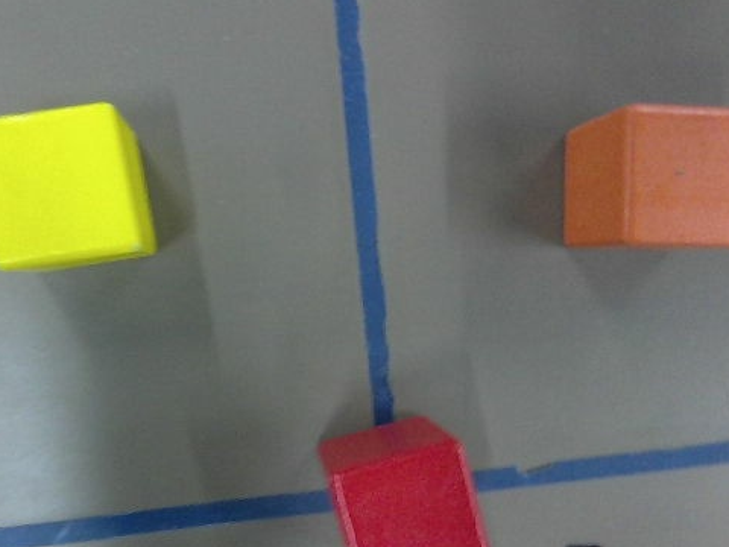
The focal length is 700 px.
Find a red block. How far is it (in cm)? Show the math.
Position in the image: (400, 480)
Edge pixels: (340, 522), (473, 485)
Apparent size = sqrt((473 - 340)^2 + (522 - 485)^2) = 138 px
Real size: about 4.9 cm
Distance = focal length * real size / apparent size = 700 * 4.9 / 138 = 24.9 cm
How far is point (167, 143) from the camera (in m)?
0.279
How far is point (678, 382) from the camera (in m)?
0.302
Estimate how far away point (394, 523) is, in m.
0.247
